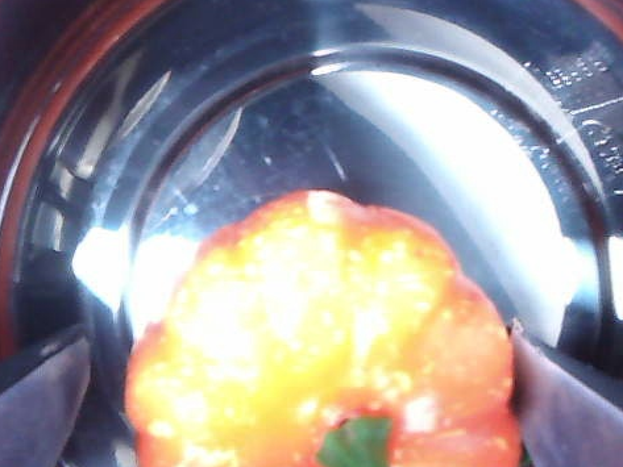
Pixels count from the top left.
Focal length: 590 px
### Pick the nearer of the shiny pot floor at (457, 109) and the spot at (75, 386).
the spot at (75, 386)

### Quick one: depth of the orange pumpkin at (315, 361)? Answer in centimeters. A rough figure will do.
10 cm

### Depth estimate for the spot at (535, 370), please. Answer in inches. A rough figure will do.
4 in

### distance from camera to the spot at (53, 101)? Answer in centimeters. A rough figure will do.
14 cm

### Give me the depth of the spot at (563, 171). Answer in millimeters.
158 mm

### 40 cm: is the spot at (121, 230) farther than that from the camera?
no

